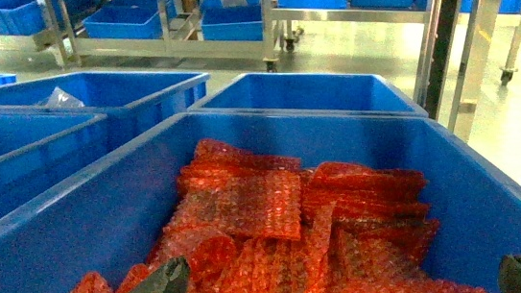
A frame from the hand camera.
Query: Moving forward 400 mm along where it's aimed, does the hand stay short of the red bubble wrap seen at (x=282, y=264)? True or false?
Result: false
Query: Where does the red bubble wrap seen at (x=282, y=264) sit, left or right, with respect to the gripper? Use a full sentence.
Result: Measured against the claw, the red bubble wrap seen at (x=282, y=264) lies left.
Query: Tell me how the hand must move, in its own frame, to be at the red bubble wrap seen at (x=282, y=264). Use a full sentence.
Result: Using the gripper's own axes, the move from the fingertips to the red bubble wrap seen at (x=282, y=264) is 35 mm to the left, 164 mm down and 185 mm forward.
